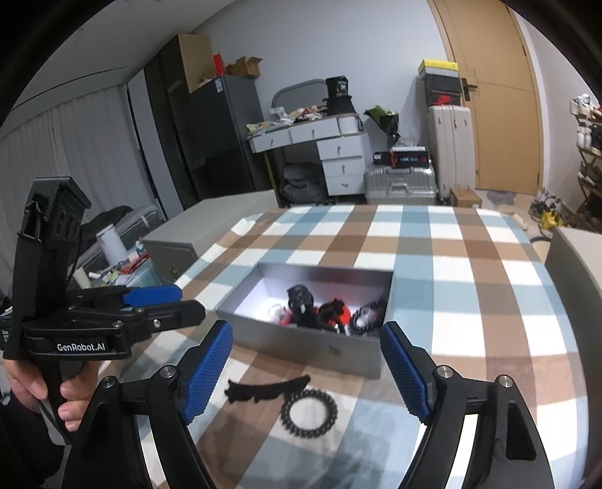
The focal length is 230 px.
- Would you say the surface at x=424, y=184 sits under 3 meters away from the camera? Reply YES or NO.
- YES
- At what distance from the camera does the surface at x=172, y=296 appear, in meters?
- 0.192 meters
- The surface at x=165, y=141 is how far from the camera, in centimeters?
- 214.2 centimeters
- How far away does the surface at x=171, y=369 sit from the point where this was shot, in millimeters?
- 70 millimeters
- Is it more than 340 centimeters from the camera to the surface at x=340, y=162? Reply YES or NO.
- NO
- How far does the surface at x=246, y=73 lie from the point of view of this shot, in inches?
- 64.4 inches
